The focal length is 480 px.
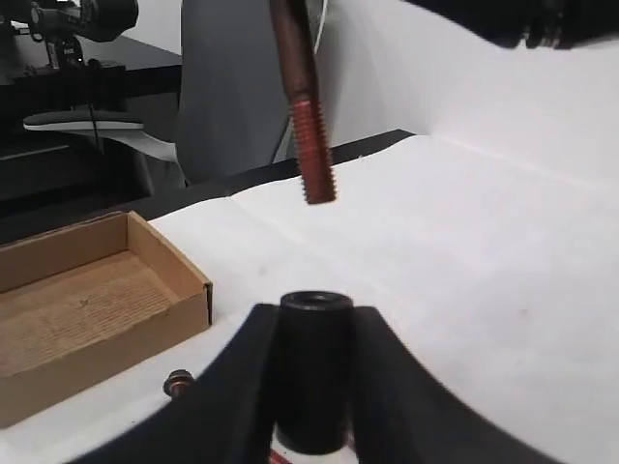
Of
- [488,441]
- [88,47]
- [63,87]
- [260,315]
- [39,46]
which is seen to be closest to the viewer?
[488,441]

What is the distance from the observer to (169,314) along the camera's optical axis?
341 mm

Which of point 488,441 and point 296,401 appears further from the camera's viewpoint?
point 296,401

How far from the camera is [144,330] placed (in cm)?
33.0

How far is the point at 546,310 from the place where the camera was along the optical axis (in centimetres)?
39.5

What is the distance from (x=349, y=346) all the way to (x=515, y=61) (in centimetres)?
64.1

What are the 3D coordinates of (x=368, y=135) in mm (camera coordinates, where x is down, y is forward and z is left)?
(-143, 904, -109)

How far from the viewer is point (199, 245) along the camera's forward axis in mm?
482

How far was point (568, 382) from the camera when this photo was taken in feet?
1.080

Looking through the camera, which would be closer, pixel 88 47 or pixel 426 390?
pixel 426 390

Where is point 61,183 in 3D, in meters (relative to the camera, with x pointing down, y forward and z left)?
(-0.126, 2.144, 1.107)

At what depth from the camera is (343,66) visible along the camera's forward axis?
89.5cm

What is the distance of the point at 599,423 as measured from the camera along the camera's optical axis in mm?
300

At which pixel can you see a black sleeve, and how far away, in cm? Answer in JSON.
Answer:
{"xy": [313, 382], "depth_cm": 10.2}

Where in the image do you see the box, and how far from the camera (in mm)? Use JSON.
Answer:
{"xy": [87, 300], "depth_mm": 401}

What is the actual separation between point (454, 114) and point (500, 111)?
7.8 cm

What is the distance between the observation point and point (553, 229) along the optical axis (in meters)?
0.514

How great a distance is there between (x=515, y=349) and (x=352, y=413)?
291 millimetres

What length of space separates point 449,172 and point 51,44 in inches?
39.20
